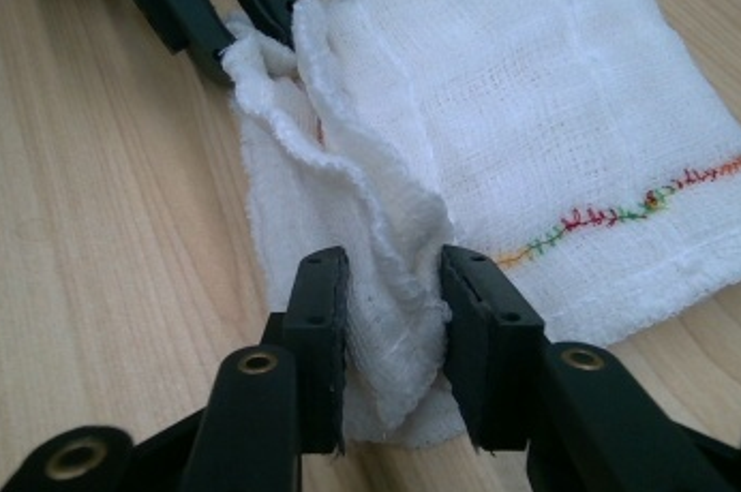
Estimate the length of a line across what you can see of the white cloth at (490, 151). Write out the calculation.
Physical span ≈ 11.8 cm
Endpoints: (266, 268), (684, 51)
Span in pixels = √((684 − 266)² + (268 − 51)²) = 471 px
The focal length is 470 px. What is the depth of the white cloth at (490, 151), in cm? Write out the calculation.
Depth = focal length × physical span ÷ span in pixels = 470 × 11.8 ÷ 471 = 11.8 cm
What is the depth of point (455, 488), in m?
0.106
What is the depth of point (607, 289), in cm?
9.9
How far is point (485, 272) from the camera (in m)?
0.084
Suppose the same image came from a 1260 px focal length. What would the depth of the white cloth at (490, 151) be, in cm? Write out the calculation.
Depth = focal length × physical span ÷ span in pixels = 1260 × 11.8 ÷ 471 = 31.6 cm
